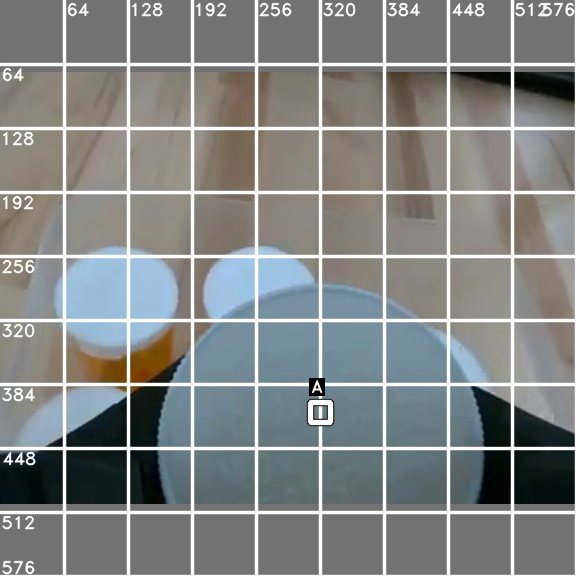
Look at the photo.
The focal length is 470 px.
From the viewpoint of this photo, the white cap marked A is 67 millimetres away.
